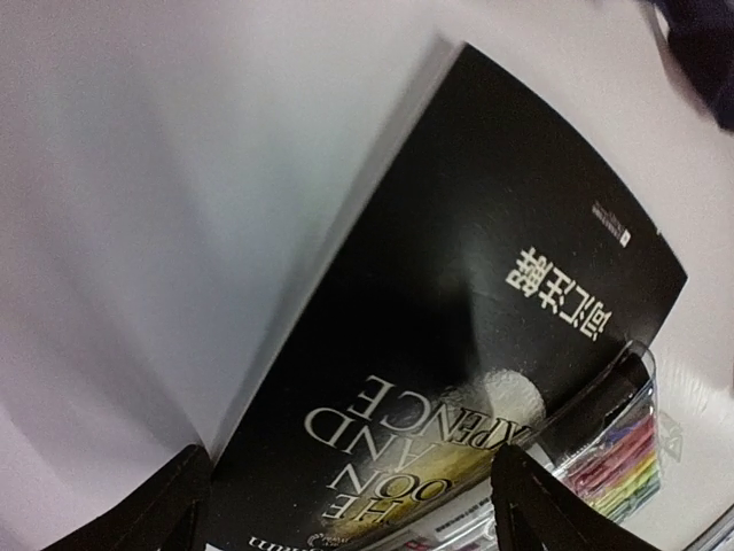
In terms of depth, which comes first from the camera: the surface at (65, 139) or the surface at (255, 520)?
surface at (65, 139)
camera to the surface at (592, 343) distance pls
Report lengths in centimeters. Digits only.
9.7
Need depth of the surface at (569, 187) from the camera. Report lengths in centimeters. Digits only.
8.1
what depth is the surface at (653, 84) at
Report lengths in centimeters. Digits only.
8.3
